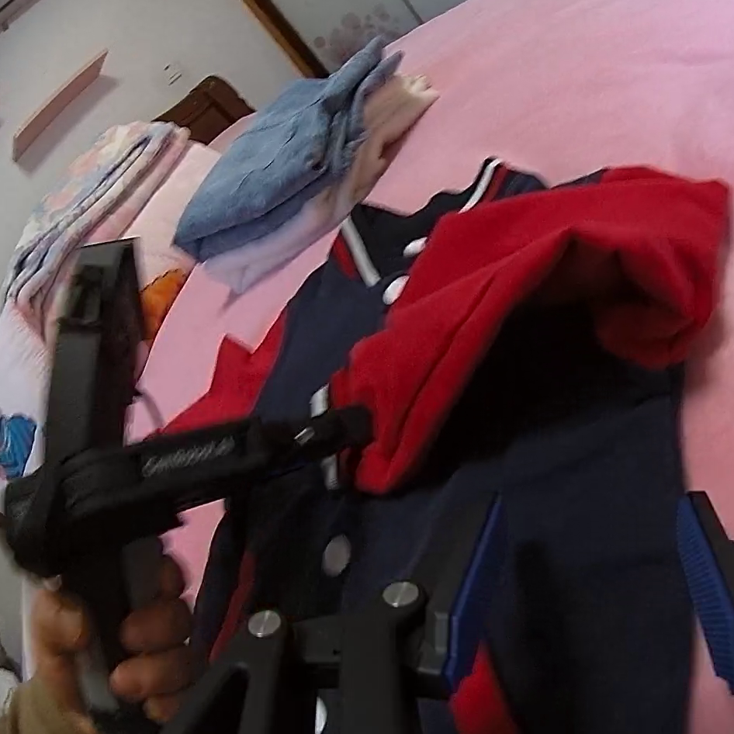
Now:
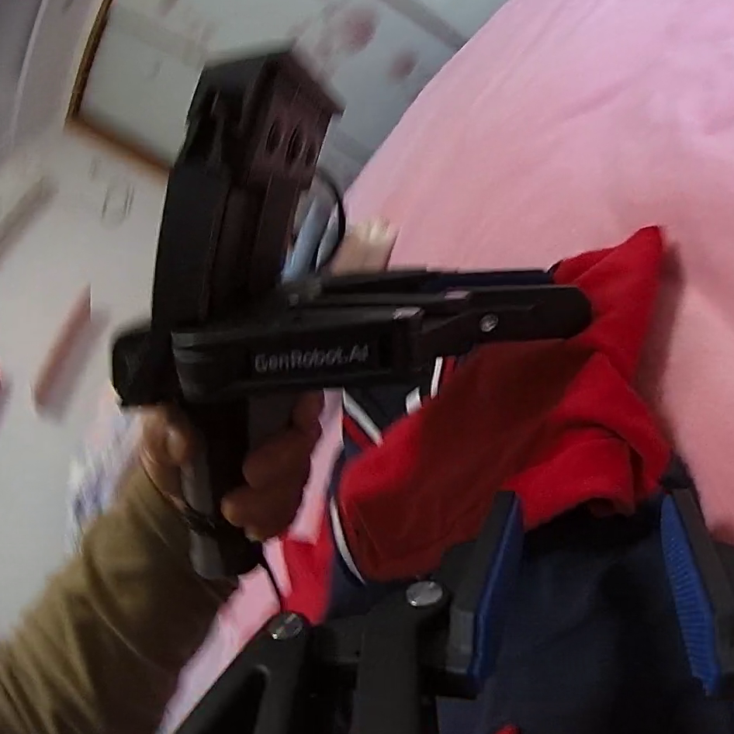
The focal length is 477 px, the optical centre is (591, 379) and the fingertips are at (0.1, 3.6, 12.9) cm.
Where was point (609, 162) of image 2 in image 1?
[689, 113]
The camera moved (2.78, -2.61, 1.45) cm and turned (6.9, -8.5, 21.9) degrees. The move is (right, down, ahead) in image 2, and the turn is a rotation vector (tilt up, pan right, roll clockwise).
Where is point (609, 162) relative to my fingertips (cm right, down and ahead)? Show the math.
In image 1: (689, 113)
Lens distortion: large, but it has little effect on this depth
With the camera's turn undone = (689, 113) rotated by (-6.9, 8.5, -21.9) degrees = (661, 148)
Parallax in x = 661 − 609 = 52 px
Pixels from centre = 661 − 591 = 70 px
Depth = (focal length × move right − pixels from centre × move ahead) ÷ parallax = (477 × 2.78 − 70 × 1.45) ÷ 52 = (1326.06 − 101.5) ÷ 52 = 1224.56 ÷ 52 = 23.5 cm
Right of the camera ≈ 1.0 cm
Down from the camera ≈ -11.5 cm
From the fingertips = (right, down, depth) − fingertips = (1.0, -11.5, 23.5) − (0.1, 3.6, 12.9) = (0.9, -15.1, 10.6) cm
Between the fingers? no
